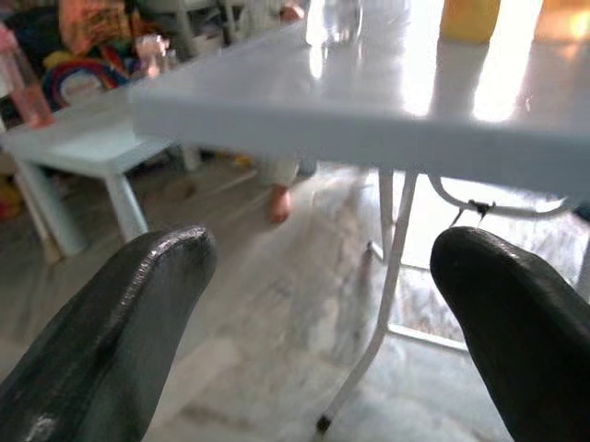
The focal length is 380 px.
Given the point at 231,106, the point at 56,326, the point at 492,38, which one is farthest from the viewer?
the point at 492,38

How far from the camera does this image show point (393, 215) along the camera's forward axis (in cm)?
82.2

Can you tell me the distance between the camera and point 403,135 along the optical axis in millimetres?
227

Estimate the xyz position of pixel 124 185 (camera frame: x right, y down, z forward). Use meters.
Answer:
(-0.419, -0.086, 0.913)

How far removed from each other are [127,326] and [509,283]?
0.231 feet

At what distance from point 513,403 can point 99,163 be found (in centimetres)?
94.7

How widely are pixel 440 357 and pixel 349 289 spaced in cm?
30.0

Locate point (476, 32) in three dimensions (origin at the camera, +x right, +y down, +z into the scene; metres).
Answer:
(0.176, -0.185, 0.368)

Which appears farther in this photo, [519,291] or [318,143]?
[318,143]

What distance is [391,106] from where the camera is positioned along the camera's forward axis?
248 mm

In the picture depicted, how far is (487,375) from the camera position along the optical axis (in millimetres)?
82

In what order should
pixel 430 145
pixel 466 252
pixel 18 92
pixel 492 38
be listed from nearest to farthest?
pixel 466 252 < pixel 430 145 < pixel 492 38 < pixel 18 92

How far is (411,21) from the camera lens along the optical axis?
484mm

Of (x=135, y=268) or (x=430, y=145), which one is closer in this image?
(x=135, y=268)

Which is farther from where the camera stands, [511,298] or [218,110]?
[218,110]

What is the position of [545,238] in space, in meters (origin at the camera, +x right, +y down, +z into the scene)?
(0.812, 0.057, 1.227)

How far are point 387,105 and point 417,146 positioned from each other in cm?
4.1

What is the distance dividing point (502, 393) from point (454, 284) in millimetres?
26

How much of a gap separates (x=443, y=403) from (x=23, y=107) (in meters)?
1.32

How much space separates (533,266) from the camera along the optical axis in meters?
0.07

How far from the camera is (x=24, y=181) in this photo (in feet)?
3.83

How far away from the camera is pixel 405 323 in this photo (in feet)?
3.19

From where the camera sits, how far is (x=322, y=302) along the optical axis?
1.06 m
